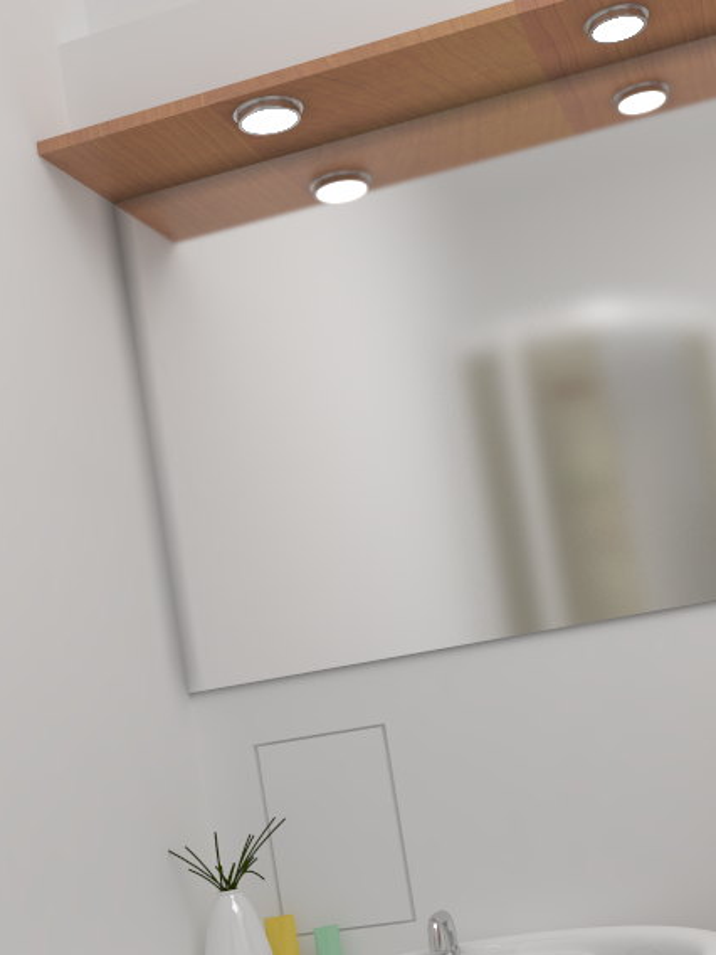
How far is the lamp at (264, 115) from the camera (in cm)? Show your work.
Opposite edges: (234, 121), (303, 108)
Physical size: about 11.2 cm
Size in pixels = sqrt((303 - 234)^2 + (121 - 108)^2) = 70 px
Focal length: about 1490 px
Distance = focal length * physical size / size in pixels = 1490 * 11.2 / 70 = 238.4 cm
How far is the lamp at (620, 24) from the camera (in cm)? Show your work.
Opposite edges: (586, 31), (648, 12)
Physical size: about 9.7 cm
Size in pixels = sqrt((648 - 586)^2 + (31 - 12)^2) = 65 px
Distance = focal length * physical size / size in pixels = 1490 * 9.7 / 65 = 222.4 cm
